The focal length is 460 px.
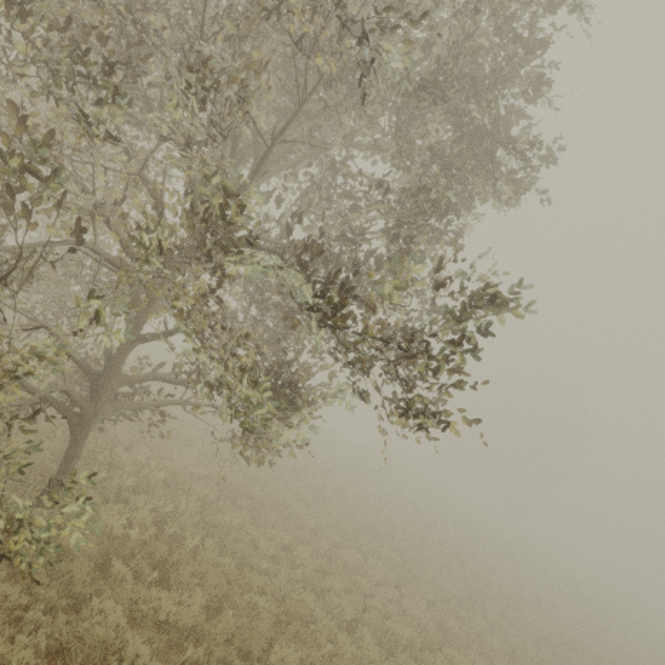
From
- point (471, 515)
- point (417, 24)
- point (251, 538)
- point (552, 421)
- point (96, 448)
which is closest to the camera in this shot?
point (417, 24)

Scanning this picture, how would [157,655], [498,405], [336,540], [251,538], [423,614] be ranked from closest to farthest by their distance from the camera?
[157,655]
[251,538]
[423,614]
[336,540]
[498,405]

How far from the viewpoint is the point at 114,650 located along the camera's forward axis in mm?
5457

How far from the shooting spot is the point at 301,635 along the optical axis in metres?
8.51

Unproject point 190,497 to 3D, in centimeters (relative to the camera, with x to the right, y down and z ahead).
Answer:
(-347, 403, 1066)

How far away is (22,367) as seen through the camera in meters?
3.82

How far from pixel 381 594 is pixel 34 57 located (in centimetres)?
1361

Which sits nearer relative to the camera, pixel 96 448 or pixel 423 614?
pixel 96 448

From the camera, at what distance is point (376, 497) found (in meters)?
23.7

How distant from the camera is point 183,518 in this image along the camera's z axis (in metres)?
9.53

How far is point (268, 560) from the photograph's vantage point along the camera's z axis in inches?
443

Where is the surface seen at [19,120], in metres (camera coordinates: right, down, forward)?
(-3.00, -2.01, 4.21)

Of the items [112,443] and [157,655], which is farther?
[112,443]

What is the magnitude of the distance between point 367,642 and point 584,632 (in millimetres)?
18491

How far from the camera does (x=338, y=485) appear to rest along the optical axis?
21.0 m

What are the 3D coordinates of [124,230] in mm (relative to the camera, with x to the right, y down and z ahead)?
(-2654, -1281, 5660)

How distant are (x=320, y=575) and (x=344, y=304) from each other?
9677mm

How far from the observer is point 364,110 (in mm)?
7335
